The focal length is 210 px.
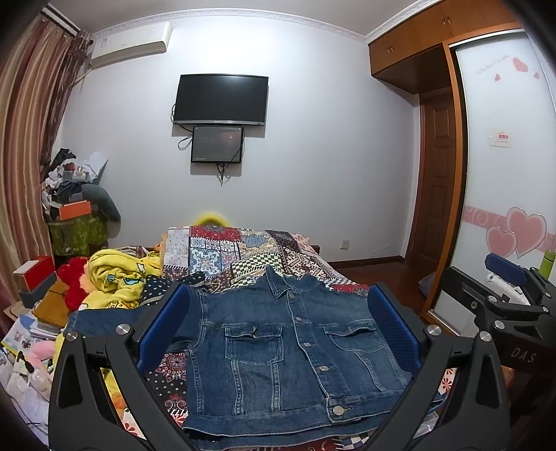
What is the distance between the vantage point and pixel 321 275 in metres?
0.841

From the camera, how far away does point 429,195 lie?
71.56 inches

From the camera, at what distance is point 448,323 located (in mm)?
964

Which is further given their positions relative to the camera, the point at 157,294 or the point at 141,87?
the point at 141,87

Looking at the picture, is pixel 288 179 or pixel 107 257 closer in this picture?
pixel 107 257

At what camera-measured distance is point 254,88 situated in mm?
1427

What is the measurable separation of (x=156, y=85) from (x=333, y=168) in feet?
5.618

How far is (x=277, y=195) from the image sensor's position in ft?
5.780

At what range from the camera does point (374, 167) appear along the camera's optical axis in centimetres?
190.9

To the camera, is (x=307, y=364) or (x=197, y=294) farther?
(x=197, y=294)

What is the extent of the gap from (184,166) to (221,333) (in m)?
1.445

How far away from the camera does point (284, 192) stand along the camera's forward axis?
1.770m

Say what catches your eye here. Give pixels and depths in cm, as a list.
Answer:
- yellow blanket [118,281]: 50.9 cm
- denim jacket [285,350]: 36.8 cm
- bed [243,249]: 91.9 cm

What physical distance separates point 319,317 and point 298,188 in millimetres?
1395

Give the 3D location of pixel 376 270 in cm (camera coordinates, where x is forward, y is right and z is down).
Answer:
(204.3, 102.1, 48.5)

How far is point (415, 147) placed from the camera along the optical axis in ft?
6.410

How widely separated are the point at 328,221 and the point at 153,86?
1.979 metres

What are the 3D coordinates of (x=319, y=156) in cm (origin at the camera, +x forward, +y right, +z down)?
(175.7, 34.9, -57.8)
